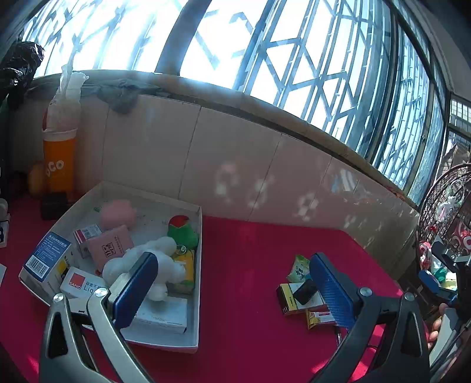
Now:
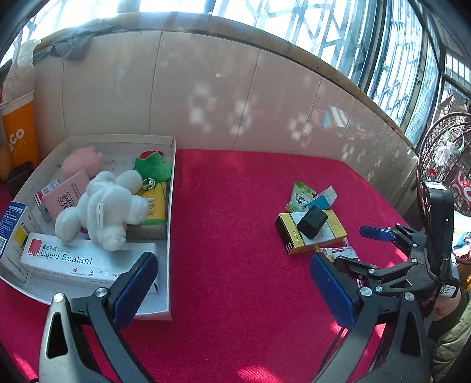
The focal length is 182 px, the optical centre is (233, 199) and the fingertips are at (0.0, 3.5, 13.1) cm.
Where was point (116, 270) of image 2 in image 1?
[156, 314]
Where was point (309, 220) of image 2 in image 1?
[304, 290]
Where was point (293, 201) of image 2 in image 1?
[293, 272]
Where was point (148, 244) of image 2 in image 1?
[181, 298]
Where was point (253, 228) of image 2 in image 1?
[259, 294]
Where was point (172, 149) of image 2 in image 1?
[198, 217]
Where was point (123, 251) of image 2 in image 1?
[162, 302]
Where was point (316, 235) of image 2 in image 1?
[308, 301]
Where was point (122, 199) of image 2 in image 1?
[169, 266]
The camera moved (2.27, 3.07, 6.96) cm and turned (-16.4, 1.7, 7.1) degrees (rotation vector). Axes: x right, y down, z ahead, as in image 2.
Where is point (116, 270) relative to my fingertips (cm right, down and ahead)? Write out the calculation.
Match in image 1: (156, 314)
Lens distortion: too large to triangulate
Estimated depth ≈ 12.8 cm
Right of the camera ≈ -10.4 cm
Down from the camera ≈ 6.4 cm
Offset = (right, down, depth) − fingertips = (-10.4, 6.4, 12.8) − (0.0, 3.5, 13.1) = (-10.4, 2.9, -0.3) cm
Would closing now pinch that exact spot? no
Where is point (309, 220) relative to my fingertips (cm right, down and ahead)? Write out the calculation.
Match in image 1: (304, 290)
Lens distortion: too large to triangulate
Estimated depth ≈ 22.1 cm
Right of the camera ≈ 9.9 cm
Down from the camera ≈ 2.8 cm
Offset = (right, down, depth) − fingertips = (9.9, 2.8, 22.1) − (0.0, 3.5, 13.1) = (9.9, -0.7, 9.0) cm
Would closing now pinch that exact spot? no
